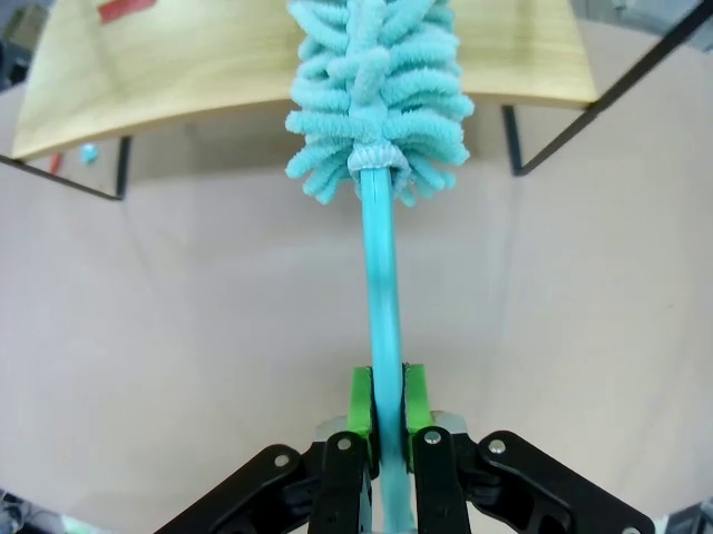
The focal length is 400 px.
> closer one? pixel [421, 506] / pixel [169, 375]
Pixel [421, 506].
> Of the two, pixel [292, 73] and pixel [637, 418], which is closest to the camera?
Pixel [292, 73].
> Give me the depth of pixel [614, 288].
34.5 centimeters.
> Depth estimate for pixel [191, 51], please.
20.4 centimeters.
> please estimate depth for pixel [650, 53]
12.9 centimeters.
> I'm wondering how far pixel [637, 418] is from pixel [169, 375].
48.4 centimeters.
